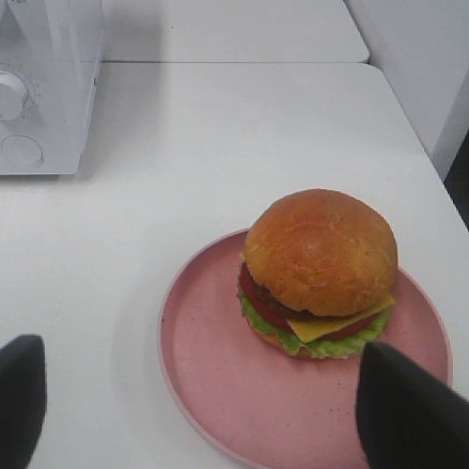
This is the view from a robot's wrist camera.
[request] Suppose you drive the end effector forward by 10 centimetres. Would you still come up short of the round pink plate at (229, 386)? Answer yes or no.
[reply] Yes.
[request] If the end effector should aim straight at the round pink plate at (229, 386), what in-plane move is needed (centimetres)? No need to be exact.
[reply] 2 centimetres right, 15 centimetres down.
